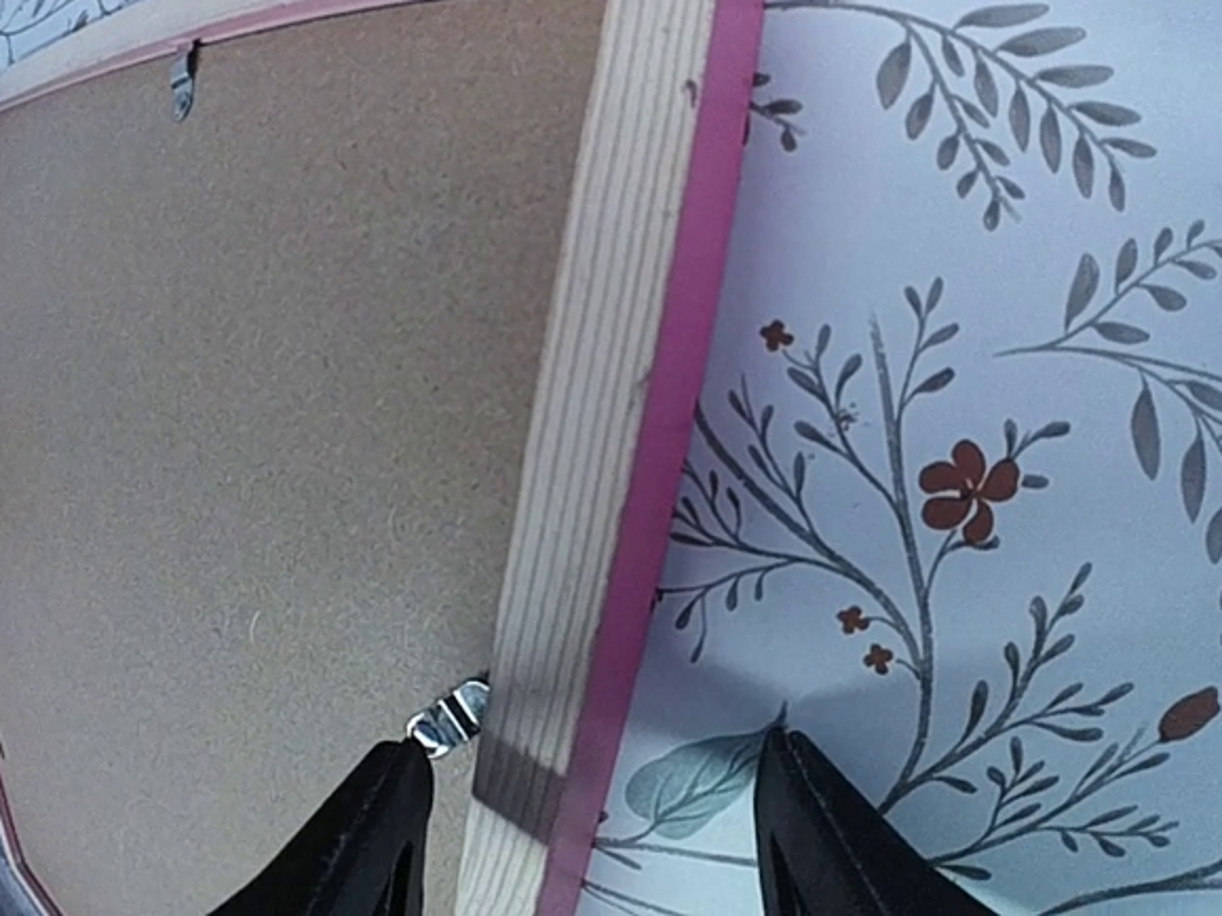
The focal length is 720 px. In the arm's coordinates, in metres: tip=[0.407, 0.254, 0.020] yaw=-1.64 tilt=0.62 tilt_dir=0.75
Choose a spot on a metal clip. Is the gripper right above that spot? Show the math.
Metal clip: pixel (452, 720)
Where the gripper would land: (593, 770)
Error right in the picture ≈ -0.027 m
Error up in the picture ≈ 0.000 m
Picture right, in the arm's axes = (cos(yaw), sin(yaw)) = (cos(-1.64), sin(-1.64)) = (-0.069, -0.998)
Picture up, in the arm's axes = (-sin(yaw), cos(yaw)) = (0.998, -0.069)
Move = error right × picture right + error up × picture up = -0.027 × (-0.069, -0.998) + 0.000 × (0.998, -0.069) = (0.002, 0.027) m
New position = tip + move = (0.407, 0.254) + (0.002, 0.027) = (0.409, 0.281) m
Distance to move = √(0.002² + 0.027²) = 0.027 m
Lined up (within 0.02 m)? 0.027 ≥ 0.02, so no
